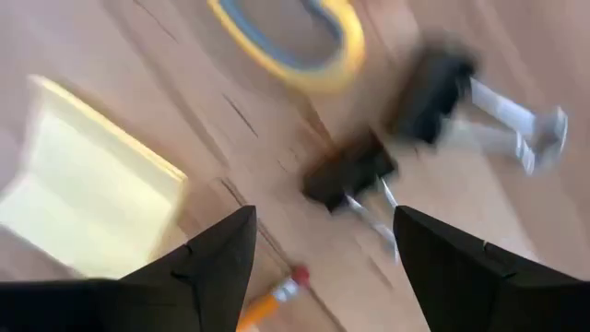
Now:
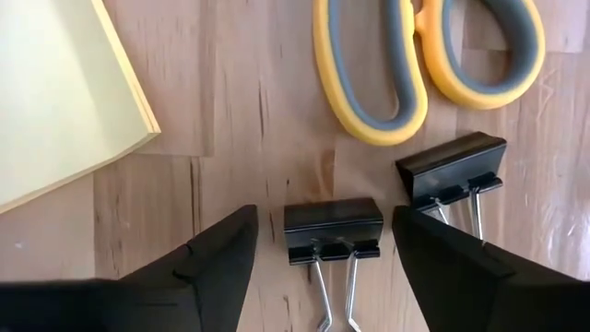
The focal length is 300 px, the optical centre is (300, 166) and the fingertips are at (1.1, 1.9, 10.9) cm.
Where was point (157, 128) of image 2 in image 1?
[185, 175]
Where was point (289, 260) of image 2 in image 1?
[330, 213]
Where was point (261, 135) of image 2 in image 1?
[254, 133]
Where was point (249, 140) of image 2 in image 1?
[248, 141]
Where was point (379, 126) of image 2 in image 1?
[329, 68]
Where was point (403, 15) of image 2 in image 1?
out of view
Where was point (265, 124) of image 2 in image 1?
[250, 123]
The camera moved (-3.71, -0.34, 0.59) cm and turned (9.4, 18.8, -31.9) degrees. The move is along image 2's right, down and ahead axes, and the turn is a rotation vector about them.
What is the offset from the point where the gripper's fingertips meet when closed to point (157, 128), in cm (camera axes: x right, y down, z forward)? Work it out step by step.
Match in image 1: (185, 175)
Lens distortion: small
With the camera's turn undone = (185, 175) rotated by (-9.4, -18.8, 31.9) degrees = (58, 123)
Parallax in x = 58 - 157 = -99 px
Pixels from centre = 58 - 300 = -242 px
Depth = (focal length × move right - pixels from centre × move ahead) / parallax = (300 × (-3.71) - (-242) × 0.59) / (-99) = (-1113 - (-142.78)) / (-99) = -970.22 / (-99) = 9.8 cm
Right of the camera = (x - centre x) × depth / focal length = (157 - 300) × 9.8 / 300 = -4.7 cm
Down from the camera = (y - centre y) × depth / focal length = (128 - 166) × 9.8 / 300 = -1.2 cm
From the fingertips = (right, down, depth) - fingertips = (-4.7, -1.2, 9.8) - (1.1, 1.9, 10.9) = (-5.8, -3.1, -1.1) cm
If I closed now, would that point be between the fingertips? no
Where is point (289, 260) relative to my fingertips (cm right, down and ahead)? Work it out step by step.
Match in image 1: (330, 213)
Lens distortion: small
With the camera's turn undone = (330, 213) rotated by (-9.4, -18.8, 31.9) degrees = (188, 247)
Parallax in x = 188 - 289 = -101 px
Pixels from centre = 188 - 300 = -112 px
Depth = (focal length × move right - pixels from centre × move ahead) / parallax = (300 × (-3.71) - (-112) × 0.59) / (-101) = (-1113 - (-66.08)) / (-101) = -1046.92 / (-101) = 10.4 cm
Right of the camera = (x - centre x) × depth / focal length = (289 - 300) × 10.4 / 300 = -0.4 cm
Down from the camera = (y - centre y) × depth / focal length = (260 - 166) × 10.4 / 300 = 3.3 cm
From the fingertips = (right, down, depth) - fingertips = (-0.4, 3.3, 10.4) - (1.1, 1.9, 10.9) = (-1.5, 1.4, -0.5) cm
If I closed now, would that point be between the fingertips? maybe
